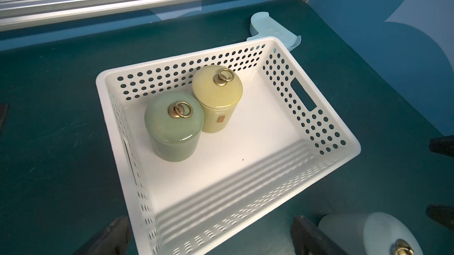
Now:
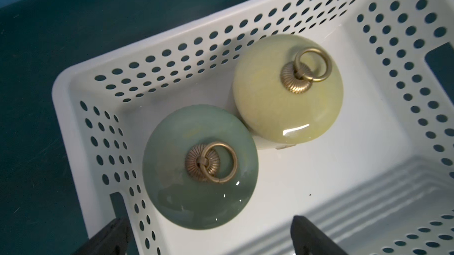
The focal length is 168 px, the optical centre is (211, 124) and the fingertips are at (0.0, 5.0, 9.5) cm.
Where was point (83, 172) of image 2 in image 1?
[112, 122]
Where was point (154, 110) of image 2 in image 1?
[144, 107]
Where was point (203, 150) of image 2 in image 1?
[176, 104]
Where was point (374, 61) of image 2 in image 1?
[274, 89]
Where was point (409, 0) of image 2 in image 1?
[278, 59]
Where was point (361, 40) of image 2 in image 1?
[266, 78]
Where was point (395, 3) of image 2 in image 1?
[274, 60]
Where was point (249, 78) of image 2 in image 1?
[199, 81]
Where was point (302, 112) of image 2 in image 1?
[223, 94]
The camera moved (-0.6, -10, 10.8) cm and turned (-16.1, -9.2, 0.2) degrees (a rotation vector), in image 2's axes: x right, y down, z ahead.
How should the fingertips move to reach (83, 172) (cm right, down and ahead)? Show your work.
Match in image 1: (112, 122)
Lens distortion: small
Corrected for the turn = (112, 122) rotated by (16.1, 9.2, -0.2) degrees = (142, 76)
Disparity in y = 76 - 172 = -96 px
Pixels from centre = 76 - 124 = -48 px
Depth = (focal length * move down - pixels from centre * move ahead) / disparity = (168 * (-10) - (-48) * 10.8) / (-96) = (-1680 - (-518.4)) / (-96) = -1161.6 / (-96) = 12.1 cm
Right of the camera ~ -9.3 cm
Down from the camera ~ 3.2 cm
Offset = (right, down, depth) - fingertips = (-9.3, 3.2, 12.1) - (0.0, 5.0, 9.5) = (-9.3, -1.8, 2.6) cm
Would closing now pinch that exact spot? no
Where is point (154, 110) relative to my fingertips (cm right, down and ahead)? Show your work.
Match in image 1: (144, 107)
Lens distortion: small
Corrected for the turn = (144, 107) rotated by (16.1, 9.2, -0.2) degrees = (170, 59)
Disparity in y = 59 - 110 = -51 px
Pixels from centre = 59 - 124 = -65 px
Depth = (focal length * move down - pixels from centre * move ahead) / disparity = (168 * (-10) - (-65) * 10.8) / (-51) = (-1680 - (-702)) / (-51) = -978 / (-51) = 19.2 cm
Right of the camera ~ -6.5 cm
Down from the camera ~ -1.4 cm
Offset = (right, down, depth) - fingertips = (-6.5, -1.4, 19.2) - (0.0, 5.0, 9.5) = (-6.5, -6.4, 9.7) cm
Would closing now pinch that exact spot? no
